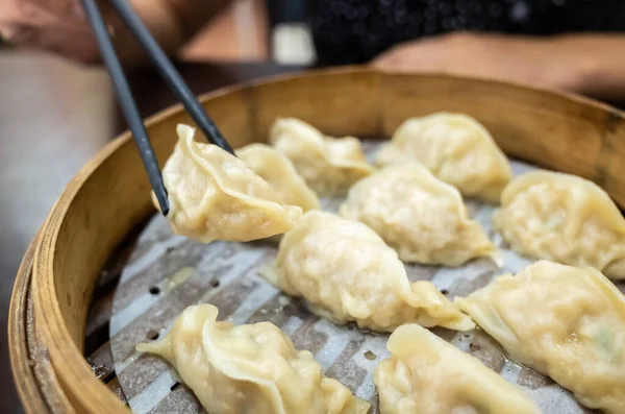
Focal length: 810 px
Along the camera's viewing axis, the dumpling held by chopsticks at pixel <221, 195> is 28.4 cm out.
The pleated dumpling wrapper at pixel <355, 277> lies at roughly 29.7 cm from the camera.
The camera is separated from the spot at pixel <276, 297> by 31.0 cm.
